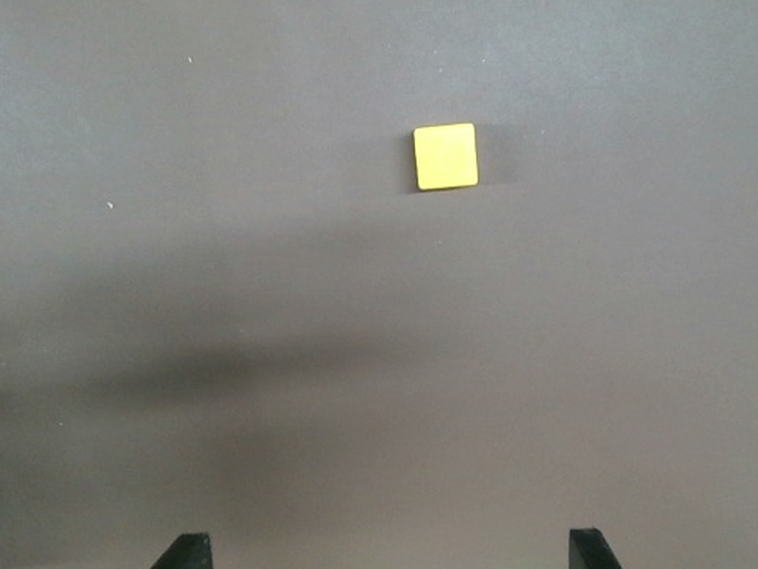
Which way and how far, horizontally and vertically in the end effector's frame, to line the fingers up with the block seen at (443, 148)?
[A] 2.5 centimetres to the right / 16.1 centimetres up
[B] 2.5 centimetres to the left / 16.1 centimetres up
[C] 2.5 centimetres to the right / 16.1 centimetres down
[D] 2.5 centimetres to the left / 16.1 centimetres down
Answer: A
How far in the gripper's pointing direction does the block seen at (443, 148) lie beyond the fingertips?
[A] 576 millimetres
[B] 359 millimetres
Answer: B
